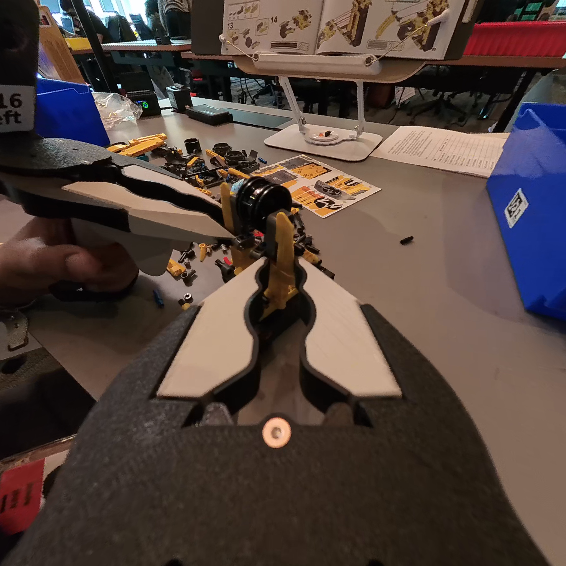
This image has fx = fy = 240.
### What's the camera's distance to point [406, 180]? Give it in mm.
about 391 millimetres

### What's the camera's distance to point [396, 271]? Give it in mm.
about 253 millimetres

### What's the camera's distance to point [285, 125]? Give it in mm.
about 604 millimetres

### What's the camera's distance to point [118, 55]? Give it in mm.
about 2348 millimetres

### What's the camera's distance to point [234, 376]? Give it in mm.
about 68 millimetres

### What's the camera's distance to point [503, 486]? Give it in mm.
about 136 millimetres

